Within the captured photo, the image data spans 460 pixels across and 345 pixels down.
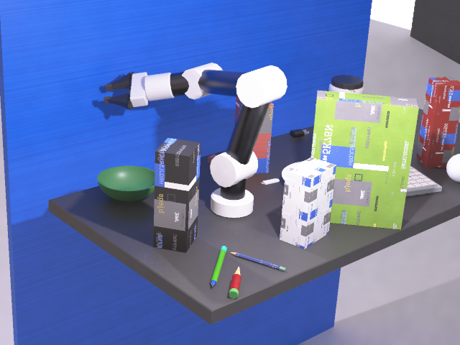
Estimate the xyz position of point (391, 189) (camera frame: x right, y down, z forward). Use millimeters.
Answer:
(327, 34, 1766)

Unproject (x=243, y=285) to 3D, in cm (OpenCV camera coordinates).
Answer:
(2.4, 20.3, 156.3)

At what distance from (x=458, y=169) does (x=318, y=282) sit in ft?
3.21

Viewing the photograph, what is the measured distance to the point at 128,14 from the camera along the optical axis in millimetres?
2010

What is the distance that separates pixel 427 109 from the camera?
209.8cm

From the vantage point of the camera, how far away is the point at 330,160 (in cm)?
175.7

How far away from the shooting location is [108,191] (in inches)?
71.62

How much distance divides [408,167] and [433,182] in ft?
0.89

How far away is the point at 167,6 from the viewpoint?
6.816 feet

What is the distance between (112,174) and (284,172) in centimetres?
38.9

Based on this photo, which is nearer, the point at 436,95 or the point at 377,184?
the point at 377,184

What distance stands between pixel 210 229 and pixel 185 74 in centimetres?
38.2

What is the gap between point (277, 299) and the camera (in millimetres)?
2761

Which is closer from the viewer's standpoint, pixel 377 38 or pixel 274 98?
pixel 274 98

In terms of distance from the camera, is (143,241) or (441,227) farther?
(441,227)

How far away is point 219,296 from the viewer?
152.5 cm

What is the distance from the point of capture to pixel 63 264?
2.13 metres

